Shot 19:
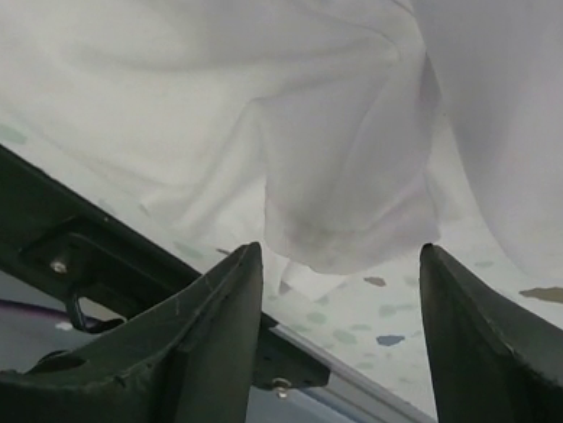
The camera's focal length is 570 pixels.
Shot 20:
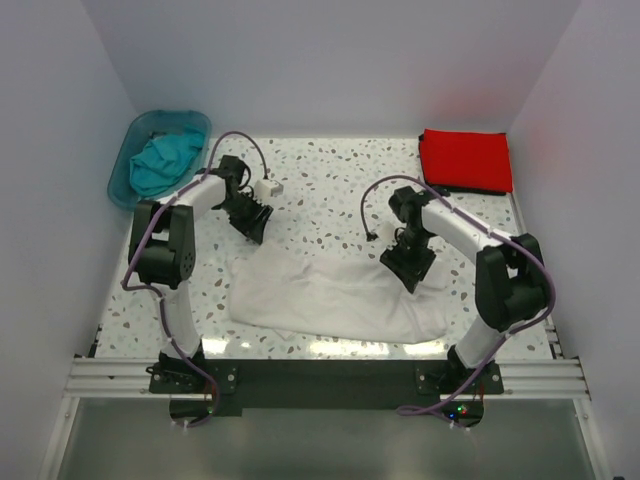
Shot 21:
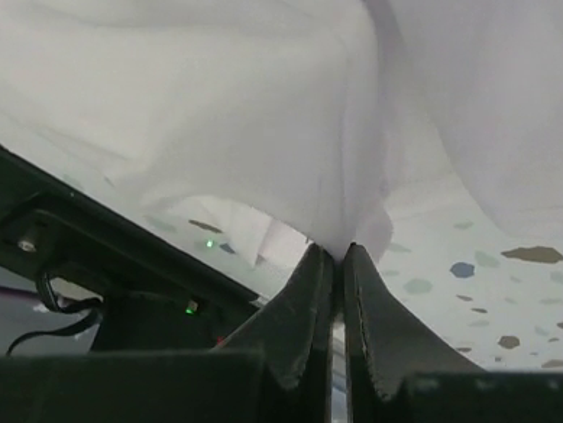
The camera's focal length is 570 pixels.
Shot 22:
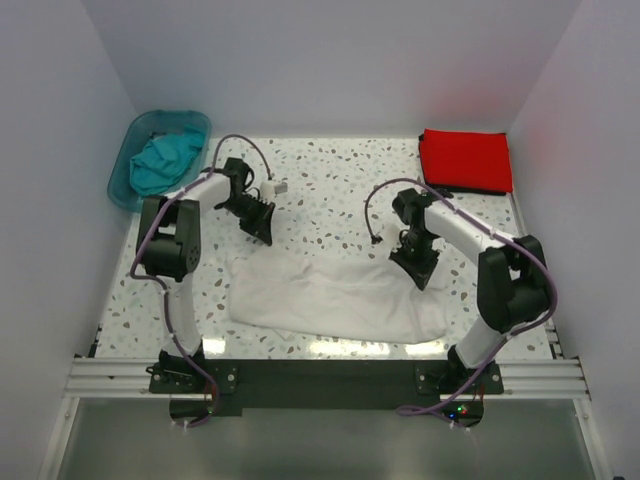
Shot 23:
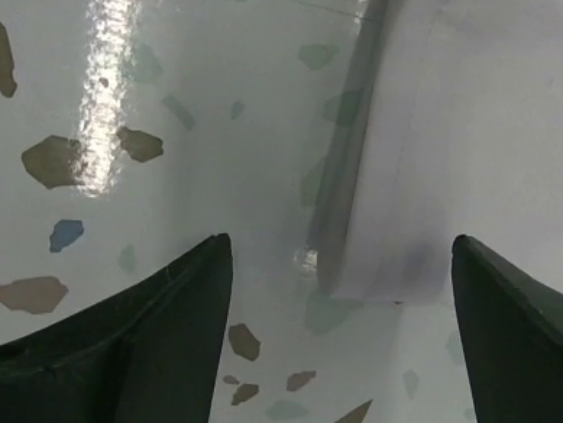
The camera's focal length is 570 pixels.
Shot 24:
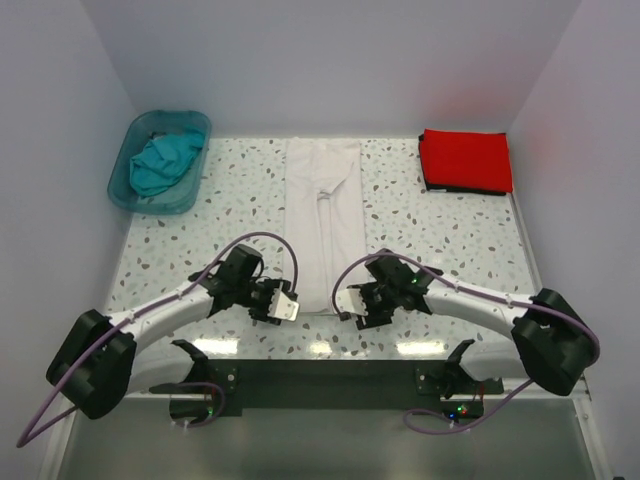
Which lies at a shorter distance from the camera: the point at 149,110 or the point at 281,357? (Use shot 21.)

The point at 281,357

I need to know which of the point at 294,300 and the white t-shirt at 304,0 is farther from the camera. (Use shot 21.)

The white t-shirt at 304,0

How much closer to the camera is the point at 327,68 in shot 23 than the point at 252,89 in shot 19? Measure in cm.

3.9 centimeters

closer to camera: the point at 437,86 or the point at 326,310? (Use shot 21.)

The point at 326,310

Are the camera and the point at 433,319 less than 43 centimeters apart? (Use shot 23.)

Yes

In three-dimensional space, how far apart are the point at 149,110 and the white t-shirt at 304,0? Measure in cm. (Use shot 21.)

Approximately 7.9 centimeters

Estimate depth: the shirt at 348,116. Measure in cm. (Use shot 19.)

Approximately 18.4 centimeters

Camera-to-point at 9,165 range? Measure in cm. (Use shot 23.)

Approximately 15.7 centimeters

